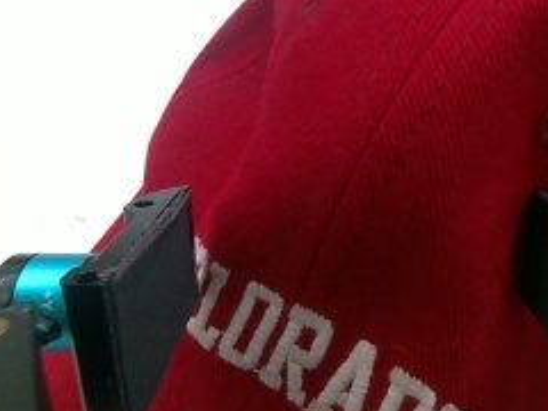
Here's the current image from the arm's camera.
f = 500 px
Q1. How far does the camera sit from the spot at pixel (462, 254)? Measure in cm.
A1. around 9.9 cm

Q2. Any cap in view?
A2. yes

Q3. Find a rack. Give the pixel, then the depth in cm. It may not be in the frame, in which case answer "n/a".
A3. n/a

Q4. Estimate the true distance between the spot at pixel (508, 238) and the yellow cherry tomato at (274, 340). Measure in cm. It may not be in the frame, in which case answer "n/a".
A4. n/a

